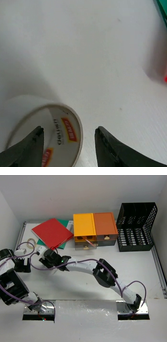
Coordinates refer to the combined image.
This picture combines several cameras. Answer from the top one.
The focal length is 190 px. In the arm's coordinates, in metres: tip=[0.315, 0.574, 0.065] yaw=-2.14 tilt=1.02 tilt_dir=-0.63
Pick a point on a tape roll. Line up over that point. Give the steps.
Tape roll: pixel (57, 129)
Going straight down, the gripper lands at: (63, 132)
Error right in the picture ≈ -0.008 m
Error up in the picture ≈ 0.003 m
Picture right, in the arm's axes = (cos(yaw), sin(yaw)) = (cos(-2.14), sin(-2.14)) = (-0.539, -0.842)
Picture up, in the arm's axes = (-sin(yaw), cos(yaw)) = (0.842, -0.539)
Move = error right × picture right + error up × picture up = -0.008 × (-0.539, -0.842) + 0.003 × (0.842, -0.539) = (0.007, 0.005) m
Goal = tip + move = (0.315, 0.574) + (0.007, 0.005) = (0.322, 0.579) m
Distance to move = √(0.007² + 0.005²) = 0.009 m
Lined up before the move (within 0.02 m)? 0.009 < 0.02, so yes
